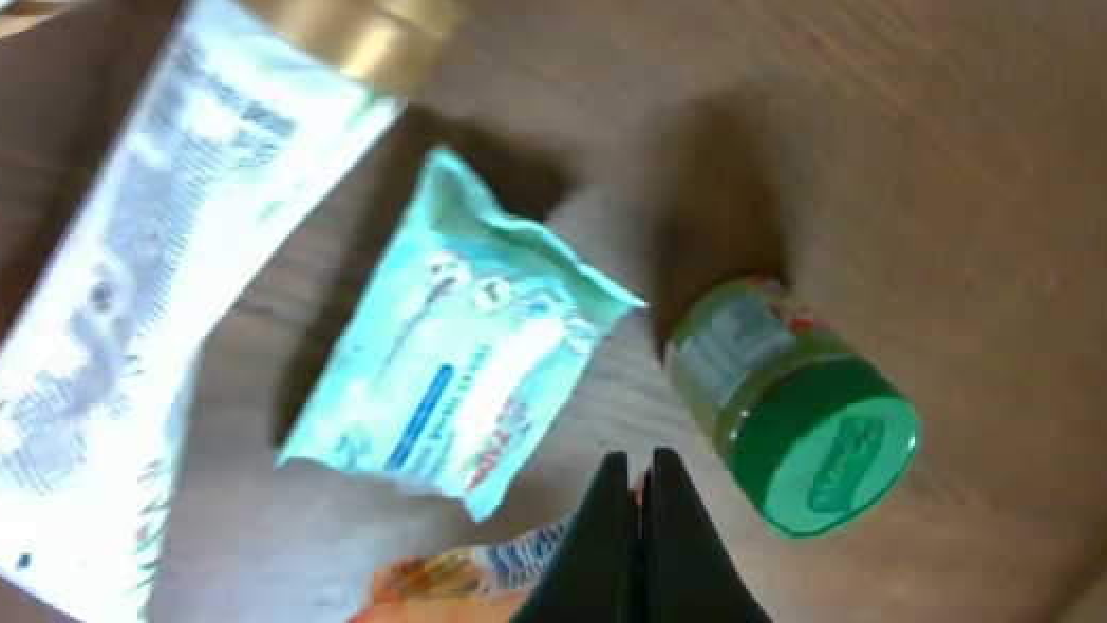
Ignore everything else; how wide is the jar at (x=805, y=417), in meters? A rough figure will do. I'd put it at 0.06 m.
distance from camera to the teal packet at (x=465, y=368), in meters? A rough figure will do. Its depth is about 0.21 m.
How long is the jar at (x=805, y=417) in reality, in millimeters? It's 101 mm long.
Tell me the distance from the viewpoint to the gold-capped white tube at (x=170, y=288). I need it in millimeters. It's about 153 mm away.
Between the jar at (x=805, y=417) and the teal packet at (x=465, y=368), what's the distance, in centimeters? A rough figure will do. Straight line: 11 cm.
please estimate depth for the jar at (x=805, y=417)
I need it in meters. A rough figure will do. Roughly 0.23 m.
